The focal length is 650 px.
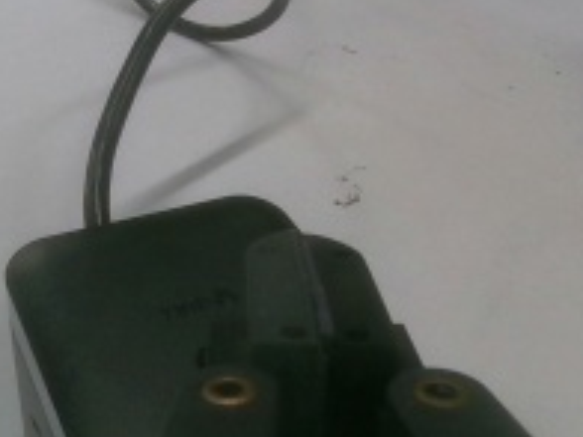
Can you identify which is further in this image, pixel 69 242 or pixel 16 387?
pixel 16 387

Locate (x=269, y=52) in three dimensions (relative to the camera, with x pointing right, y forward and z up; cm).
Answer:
(-1.2, 31.8, 8.1)

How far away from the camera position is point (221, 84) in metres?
0.28

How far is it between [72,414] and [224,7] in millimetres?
293

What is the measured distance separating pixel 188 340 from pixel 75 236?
0.122 ft

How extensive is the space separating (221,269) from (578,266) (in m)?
0.18

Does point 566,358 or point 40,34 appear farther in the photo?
point 40,34

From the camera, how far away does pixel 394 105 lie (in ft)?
1.00

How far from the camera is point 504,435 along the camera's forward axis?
2.55 inches

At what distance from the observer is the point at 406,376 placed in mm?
75

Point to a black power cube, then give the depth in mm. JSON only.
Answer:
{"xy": [126, 295], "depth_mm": 107}

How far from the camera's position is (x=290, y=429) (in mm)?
77

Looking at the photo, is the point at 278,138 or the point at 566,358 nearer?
the point at 566,358

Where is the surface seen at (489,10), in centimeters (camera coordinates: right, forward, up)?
(12.4, 42.8, 13.2)

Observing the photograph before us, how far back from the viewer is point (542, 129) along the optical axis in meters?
0.32

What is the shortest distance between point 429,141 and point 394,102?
31 millimetres

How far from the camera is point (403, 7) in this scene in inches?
15.77

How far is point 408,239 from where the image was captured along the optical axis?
232mm
